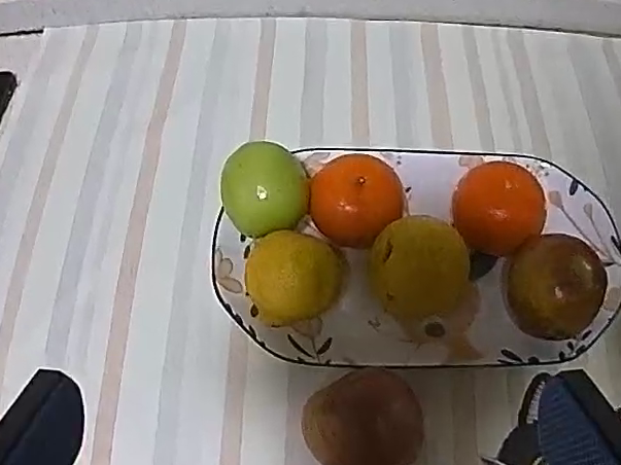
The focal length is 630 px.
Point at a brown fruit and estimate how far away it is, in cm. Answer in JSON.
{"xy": [364, 426], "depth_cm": 31.5}
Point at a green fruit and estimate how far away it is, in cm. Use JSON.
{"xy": [264, 186], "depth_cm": 38.9}
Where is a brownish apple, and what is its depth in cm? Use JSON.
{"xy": [556, 287], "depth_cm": 35.0}
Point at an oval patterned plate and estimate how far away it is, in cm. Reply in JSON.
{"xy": [609, 228], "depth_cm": 41.2}
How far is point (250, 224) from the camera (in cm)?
39.4
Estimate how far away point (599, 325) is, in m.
0.374
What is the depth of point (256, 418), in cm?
37.6
